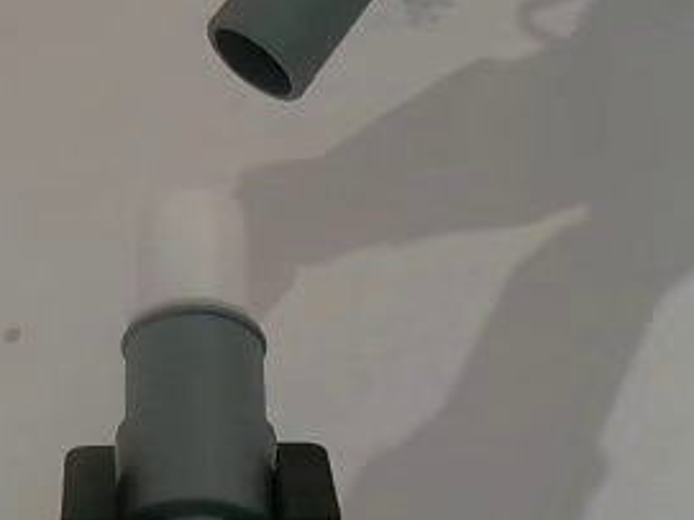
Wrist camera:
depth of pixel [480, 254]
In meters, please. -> 0.348 m.
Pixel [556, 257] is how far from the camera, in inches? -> 13.6 in.
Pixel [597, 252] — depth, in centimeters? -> 34.5 cm.
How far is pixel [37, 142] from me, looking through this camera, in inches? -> 16.2 in.
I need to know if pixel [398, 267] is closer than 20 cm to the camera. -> No.
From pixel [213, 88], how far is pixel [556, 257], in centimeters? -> 16.1 cm.
